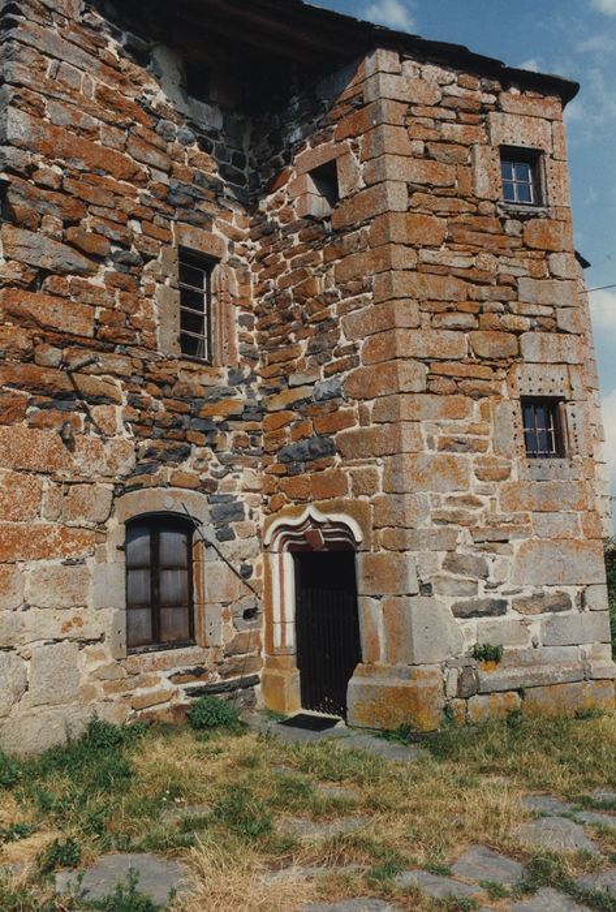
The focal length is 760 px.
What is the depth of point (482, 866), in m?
3.867
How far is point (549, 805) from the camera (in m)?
4.730
